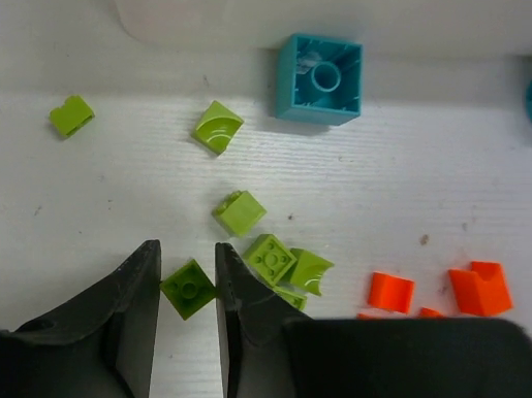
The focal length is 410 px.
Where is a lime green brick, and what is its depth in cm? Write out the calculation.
Pixel: (305, 275)
Opposite edges: (299, 288), (313, 254)
Size in pixels = √((313 - 299)² + (288 - 254)²) = 37 px
Physical size ≈ 1.6 cm
Depth = focal length × physical size / size in pixels = 410 × 1.6 / 37 = 17.7 cm
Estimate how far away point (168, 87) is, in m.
0.18
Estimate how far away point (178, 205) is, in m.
0.18
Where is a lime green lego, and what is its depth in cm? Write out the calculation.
Pixel: (188, 288)
Opposite edges: (175, 271), (202, 307)
Size in pixels = √((202 - 175)² + (307 - 271)²) = 45 px
Physical size ≈ 1.7 cm
Depth = focal length × physical size / size in pixels = 410 × 1.7 / 45 = 15.5 cm
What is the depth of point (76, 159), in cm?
16.9
